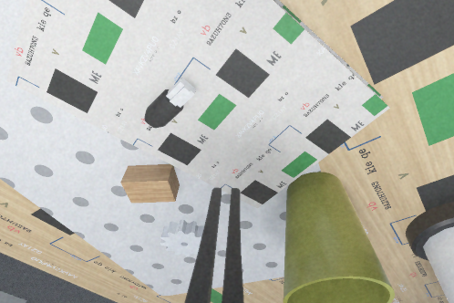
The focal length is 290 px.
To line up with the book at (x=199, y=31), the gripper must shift left.
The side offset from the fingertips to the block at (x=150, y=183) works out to 74 millimetres to the left.
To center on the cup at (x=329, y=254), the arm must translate right.
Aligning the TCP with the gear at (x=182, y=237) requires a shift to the left.
